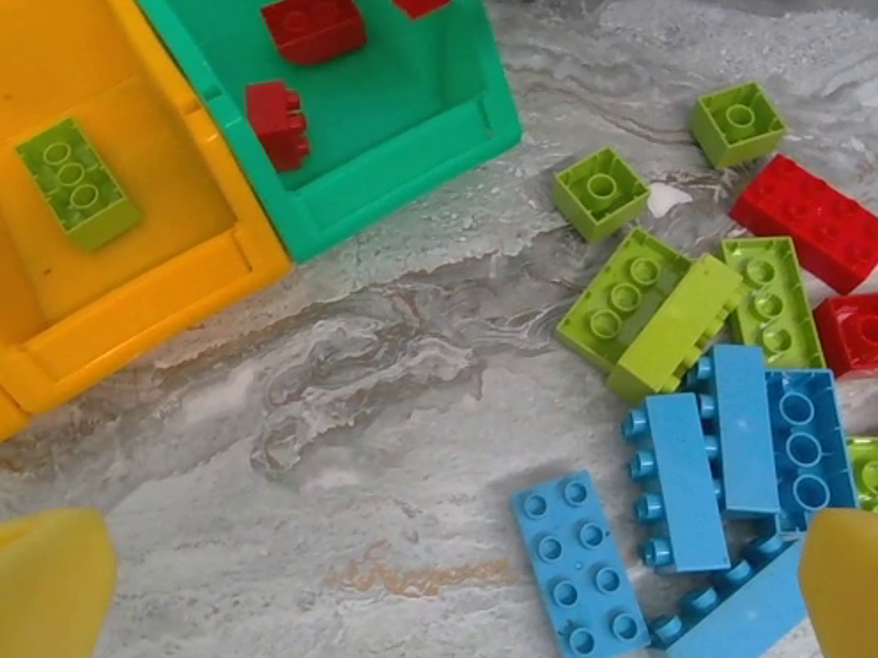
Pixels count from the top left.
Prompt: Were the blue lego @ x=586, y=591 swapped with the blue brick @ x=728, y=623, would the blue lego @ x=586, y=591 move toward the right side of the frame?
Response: Yes

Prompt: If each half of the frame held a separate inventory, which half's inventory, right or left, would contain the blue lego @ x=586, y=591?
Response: Right

